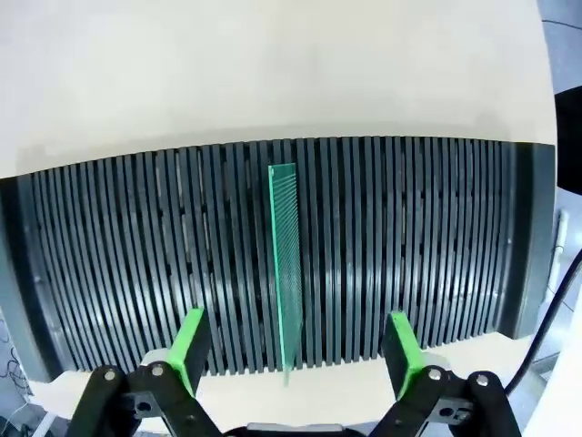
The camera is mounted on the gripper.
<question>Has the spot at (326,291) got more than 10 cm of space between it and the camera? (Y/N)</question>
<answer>Y.</answer>
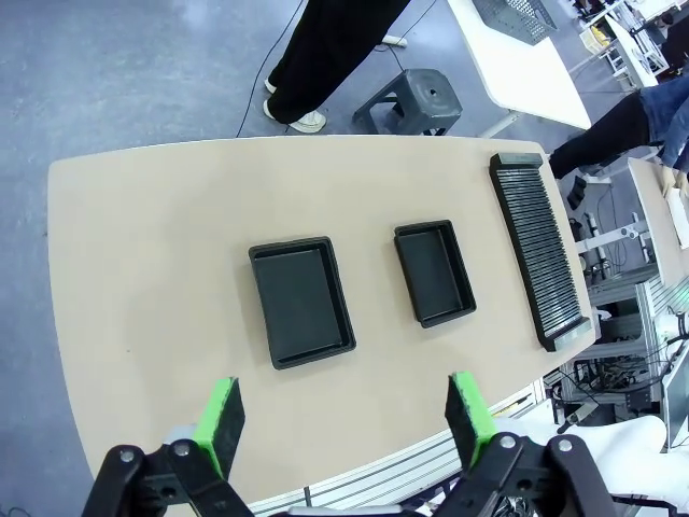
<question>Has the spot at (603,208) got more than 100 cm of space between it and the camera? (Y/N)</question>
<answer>Y.</answer>
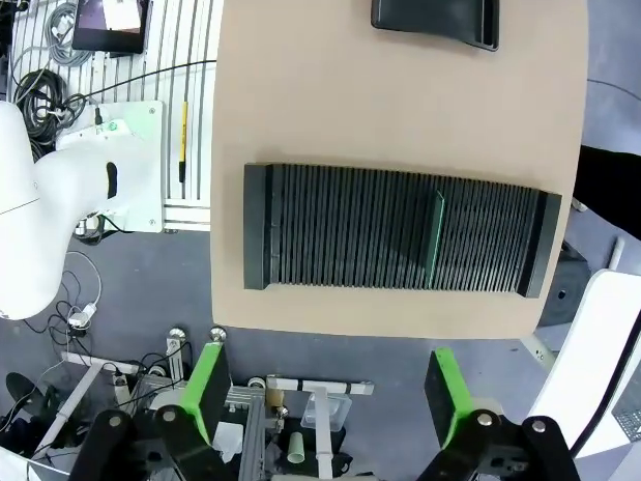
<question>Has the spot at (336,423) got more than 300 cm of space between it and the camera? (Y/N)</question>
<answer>N.</answer>
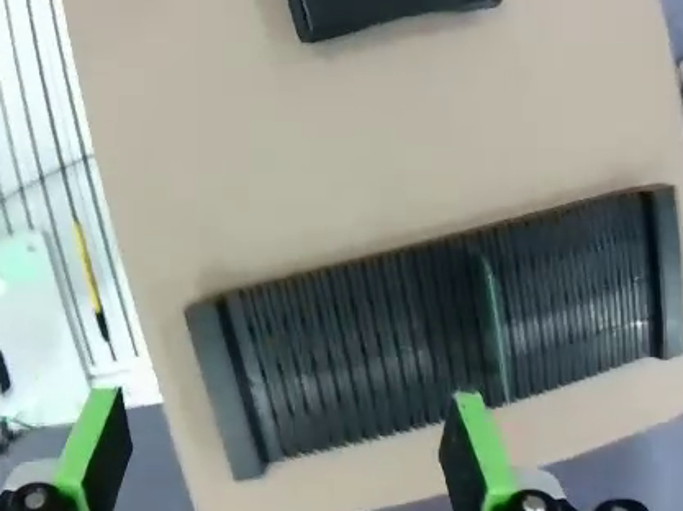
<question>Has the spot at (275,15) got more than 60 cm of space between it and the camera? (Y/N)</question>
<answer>N.</answer>
